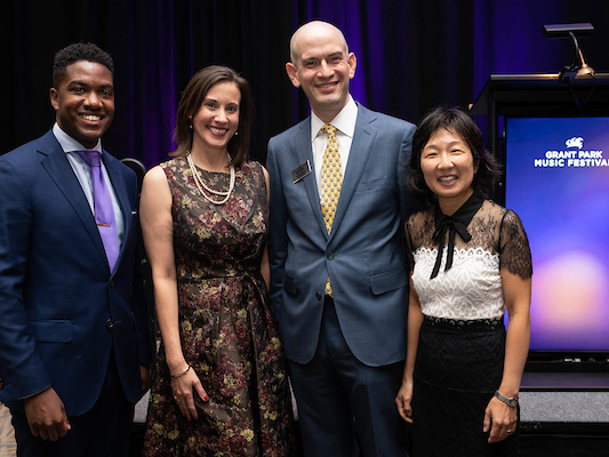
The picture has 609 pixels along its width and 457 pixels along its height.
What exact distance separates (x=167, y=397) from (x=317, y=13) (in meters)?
3.26

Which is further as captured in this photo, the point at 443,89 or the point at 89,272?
the point at 443,89

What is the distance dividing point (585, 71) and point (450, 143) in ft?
3.64

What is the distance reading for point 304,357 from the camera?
5.82ft

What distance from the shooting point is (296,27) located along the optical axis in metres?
4.04

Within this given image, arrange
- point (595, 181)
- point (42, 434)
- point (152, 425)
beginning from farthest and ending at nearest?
point (595, 181)
point (152, 425)
point (42, 434)

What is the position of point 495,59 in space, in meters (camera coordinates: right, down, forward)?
(1.44, -1.27, 3.92)

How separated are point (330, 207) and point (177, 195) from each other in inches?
20.7

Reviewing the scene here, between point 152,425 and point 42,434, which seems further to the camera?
point 152,425

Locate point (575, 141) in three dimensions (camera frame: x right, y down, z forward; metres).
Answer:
(1.38, -0.44, 2.65)

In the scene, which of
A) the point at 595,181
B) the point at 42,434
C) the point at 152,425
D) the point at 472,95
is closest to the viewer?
the point at 42,434

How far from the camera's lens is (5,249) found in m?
1.41

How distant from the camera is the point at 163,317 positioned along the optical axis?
1713 mm

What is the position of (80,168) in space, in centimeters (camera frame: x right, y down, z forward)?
(-72, -19, 163)

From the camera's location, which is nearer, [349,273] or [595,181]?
[349,273]

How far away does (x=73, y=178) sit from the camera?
1569mm

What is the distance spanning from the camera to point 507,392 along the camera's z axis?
4.98ft

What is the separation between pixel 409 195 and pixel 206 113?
2.50 ft

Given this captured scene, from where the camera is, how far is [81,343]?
5.04ft

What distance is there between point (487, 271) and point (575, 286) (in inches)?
57.7

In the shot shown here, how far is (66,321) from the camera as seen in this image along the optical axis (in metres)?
1.51

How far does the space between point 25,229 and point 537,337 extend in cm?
249

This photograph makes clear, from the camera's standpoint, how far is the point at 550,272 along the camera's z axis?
2.72 meters
